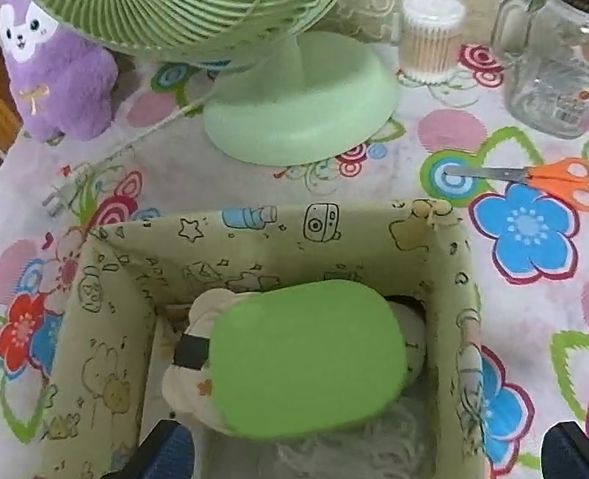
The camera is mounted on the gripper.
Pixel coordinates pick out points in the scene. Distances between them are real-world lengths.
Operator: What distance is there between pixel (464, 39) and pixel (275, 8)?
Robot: 11.2 in
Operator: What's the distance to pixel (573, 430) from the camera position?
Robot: 3.4 in
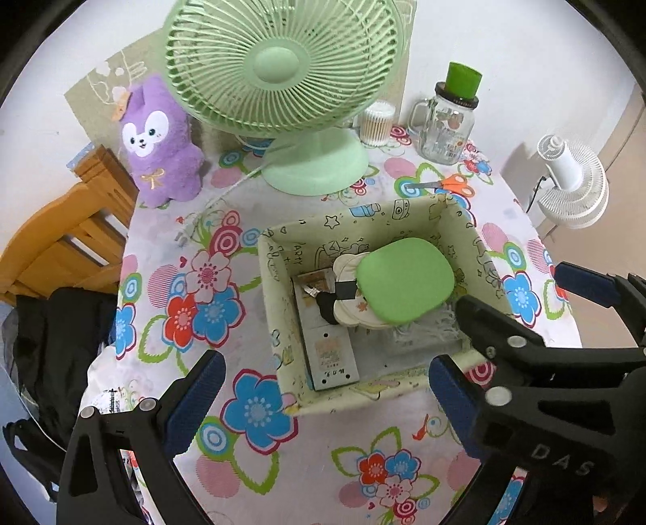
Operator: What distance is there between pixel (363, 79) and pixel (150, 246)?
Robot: 14.5 in
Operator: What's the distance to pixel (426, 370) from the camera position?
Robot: 6.7 in
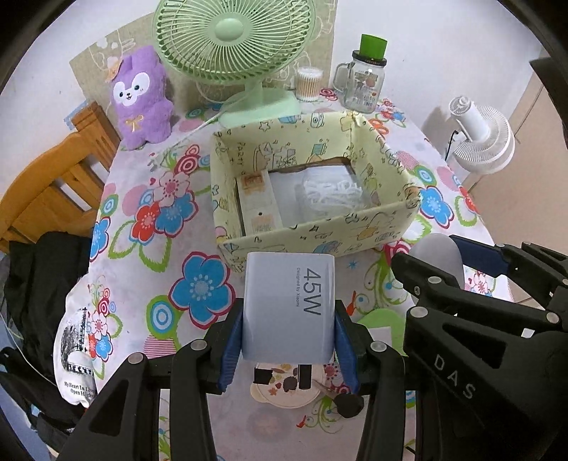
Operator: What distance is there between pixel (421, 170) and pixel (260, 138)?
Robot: 11.7 in
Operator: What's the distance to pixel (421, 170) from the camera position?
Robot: 12.9 in
